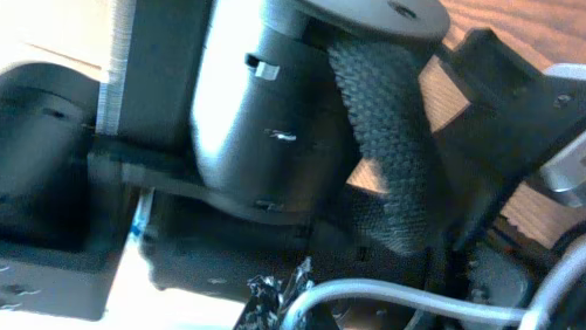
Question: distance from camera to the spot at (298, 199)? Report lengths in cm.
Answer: 9.2cm

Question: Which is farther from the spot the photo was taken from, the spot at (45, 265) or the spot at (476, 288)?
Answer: the spot at (476, 288)

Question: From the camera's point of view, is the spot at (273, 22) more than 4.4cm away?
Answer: yes

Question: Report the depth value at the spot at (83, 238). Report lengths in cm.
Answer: 10.4cm

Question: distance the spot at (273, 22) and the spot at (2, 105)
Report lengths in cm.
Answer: 10.1cm

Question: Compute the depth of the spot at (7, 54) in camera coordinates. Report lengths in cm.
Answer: 70.3cm

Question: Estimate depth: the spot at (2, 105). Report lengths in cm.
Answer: 11.5cm

